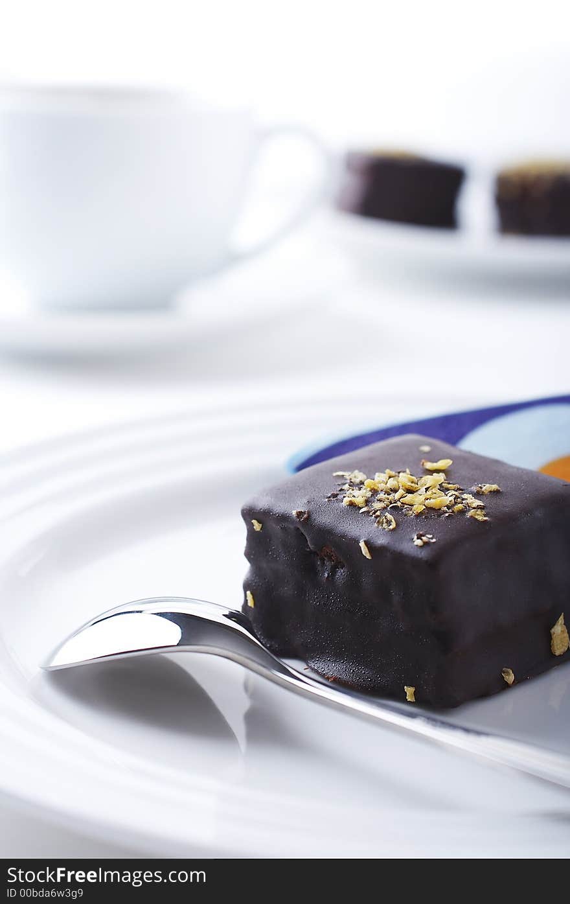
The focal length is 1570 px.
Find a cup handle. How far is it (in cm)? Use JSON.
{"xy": [306, 201], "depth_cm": 50.9}
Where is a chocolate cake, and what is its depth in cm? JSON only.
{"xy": [400, 188], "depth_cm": 64.1}
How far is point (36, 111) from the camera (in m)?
0.452
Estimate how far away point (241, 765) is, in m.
0.306
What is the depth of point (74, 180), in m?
0.461
